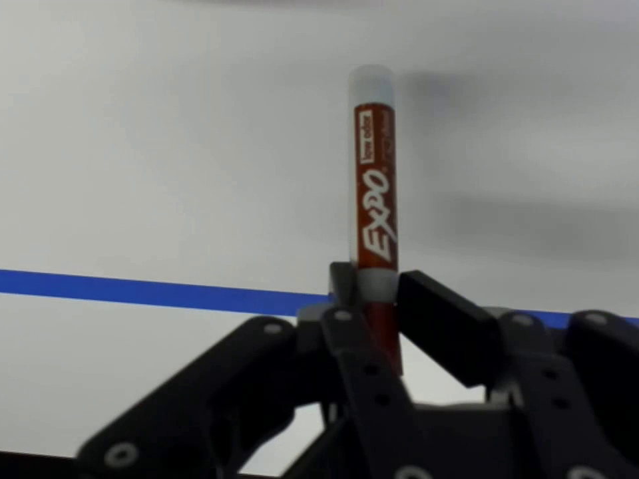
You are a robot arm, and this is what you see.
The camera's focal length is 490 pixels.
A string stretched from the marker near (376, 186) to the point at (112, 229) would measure 207 mm.
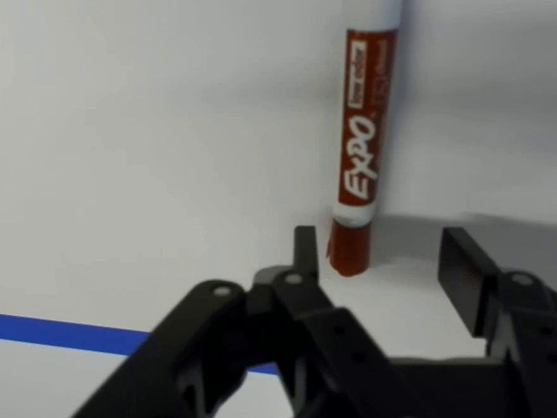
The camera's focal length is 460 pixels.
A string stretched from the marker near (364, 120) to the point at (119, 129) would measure 107 mm.
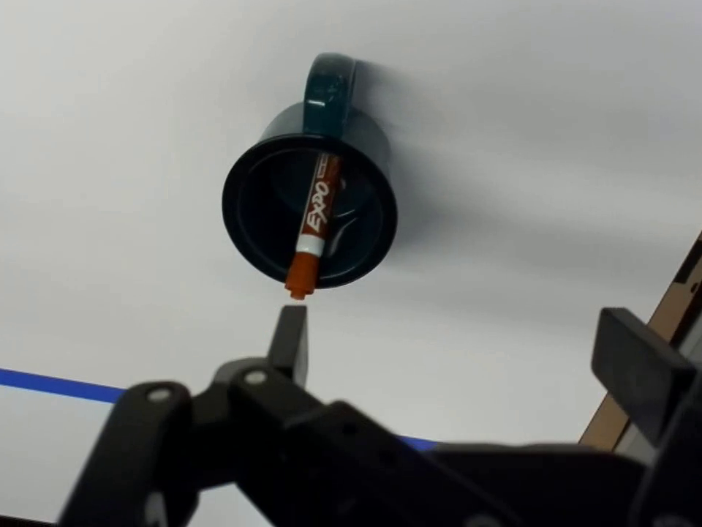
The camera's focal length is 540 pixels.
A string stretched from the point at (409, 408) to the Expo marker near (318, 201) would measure 273 mm.
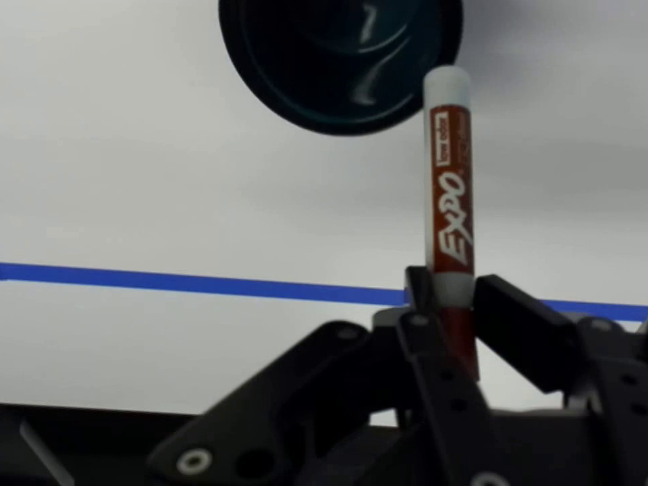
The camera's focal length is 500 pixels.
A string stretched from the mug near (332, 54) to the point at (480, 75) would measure 101 mm.
